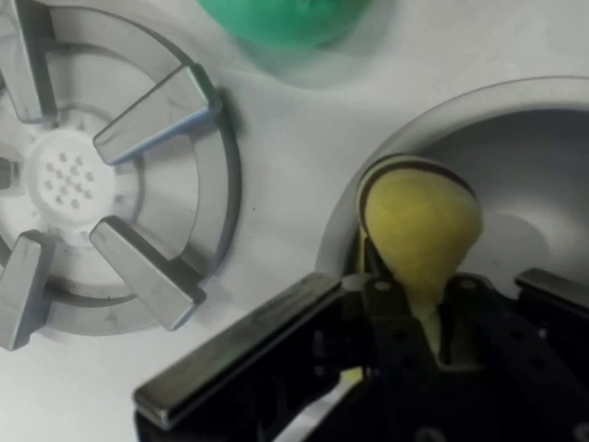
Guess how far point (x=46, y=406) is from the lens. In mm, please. ~238 mm
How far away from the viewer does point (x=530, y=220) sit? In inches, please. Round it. ~7 in
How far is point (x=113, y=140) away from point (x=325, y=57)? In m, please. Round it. ~0.09 m
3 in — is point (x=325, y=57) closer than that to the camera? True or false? false
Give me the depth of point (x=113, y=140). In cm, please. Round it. ~17 cm
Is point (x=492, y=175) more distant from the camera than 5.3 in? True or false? true
